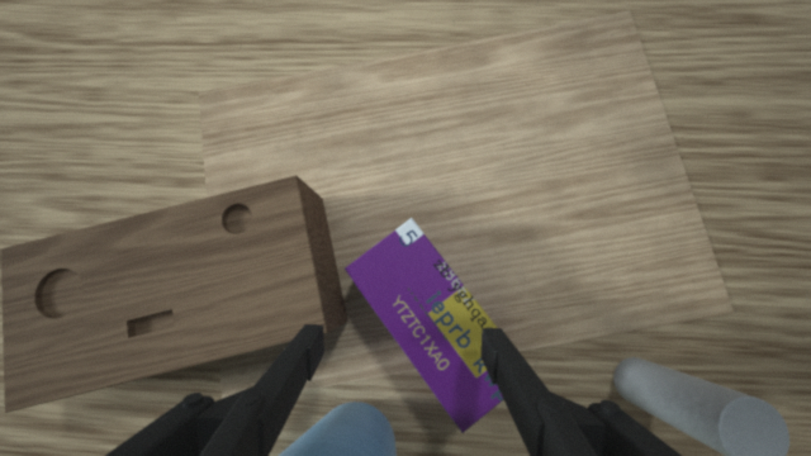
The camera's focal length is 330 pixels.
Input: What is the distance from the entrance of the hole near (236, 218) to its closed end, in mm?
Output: 5
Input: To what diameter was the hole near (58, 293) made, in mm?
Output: 26
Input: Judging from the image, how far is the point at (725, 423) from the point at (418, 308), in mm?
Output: 130
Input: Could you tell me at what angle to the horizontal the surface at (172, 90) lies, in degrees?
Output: 0
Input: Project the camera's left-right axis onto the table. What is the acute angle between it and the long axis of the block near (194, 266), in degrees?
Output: 14
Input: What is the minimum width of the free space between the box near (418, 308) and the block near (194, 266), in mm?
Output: 13
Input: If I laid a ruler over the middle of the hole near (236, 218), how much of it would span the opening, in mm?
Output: 17
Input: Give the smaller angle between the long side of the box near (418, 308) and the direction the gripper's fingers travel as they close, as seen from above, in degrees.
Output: 52
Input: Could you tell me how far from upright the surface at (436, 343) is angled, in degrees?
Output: 90
